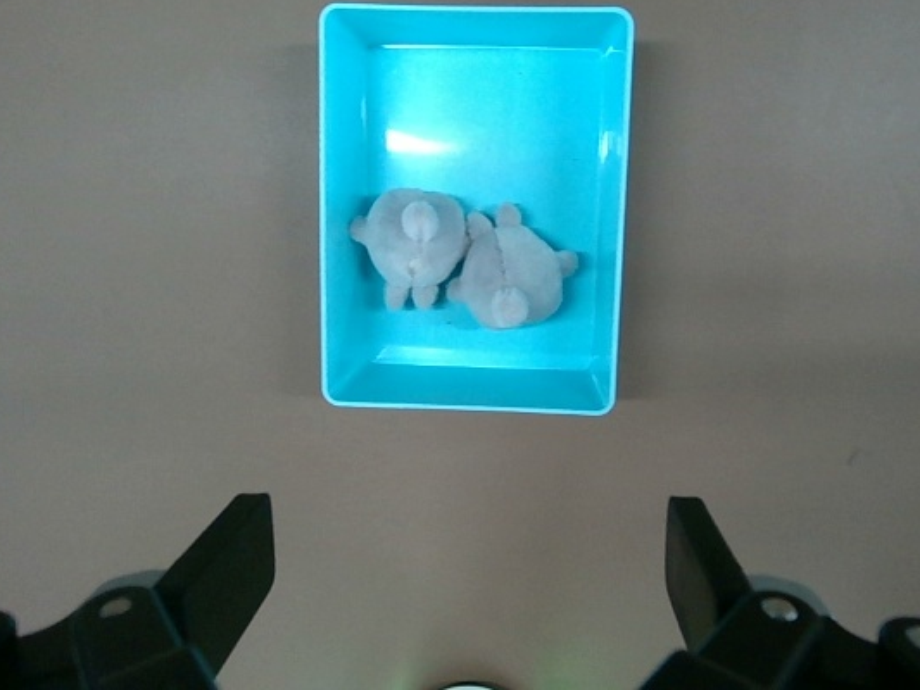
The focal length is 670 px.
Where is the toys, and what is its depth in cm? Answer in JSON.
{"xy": [470, 257], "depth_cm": 59.2}
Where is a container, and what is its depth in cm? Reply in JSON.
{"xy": [472, 104], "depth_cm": 61.5}
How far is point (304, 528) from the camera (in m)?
0.679
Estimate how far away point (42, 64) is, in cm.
61.8
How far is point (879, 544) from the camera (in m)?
0.665
